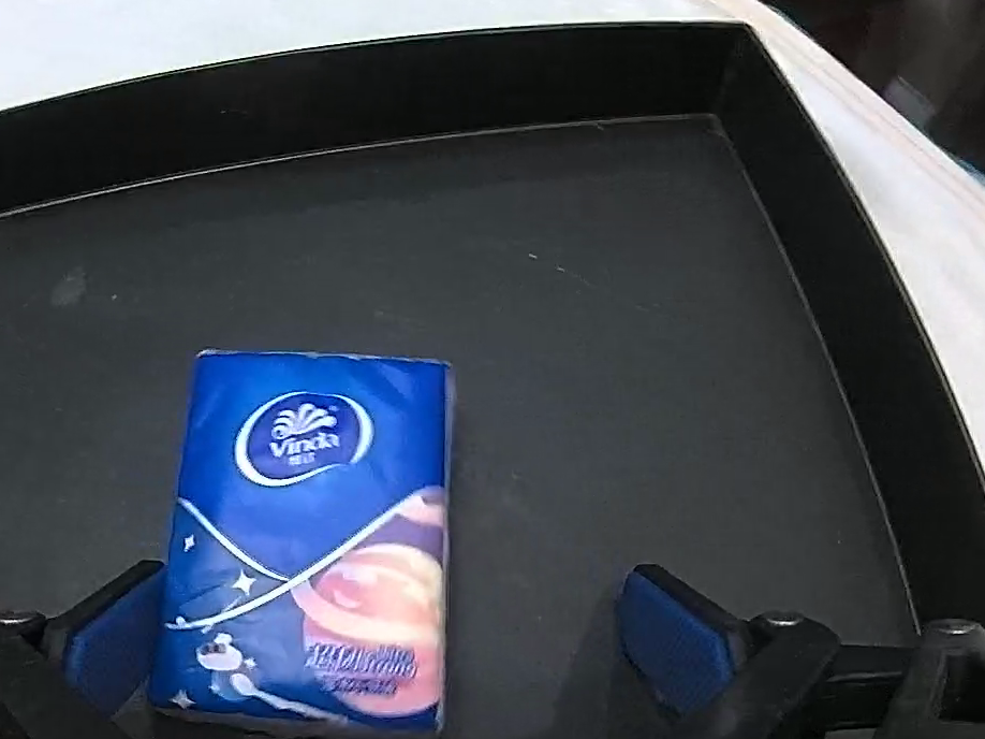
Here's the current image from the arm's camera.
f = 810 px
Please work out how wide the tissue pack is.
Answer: 1.6 in
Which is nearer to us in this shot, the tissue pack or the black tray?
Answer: the tissue pack
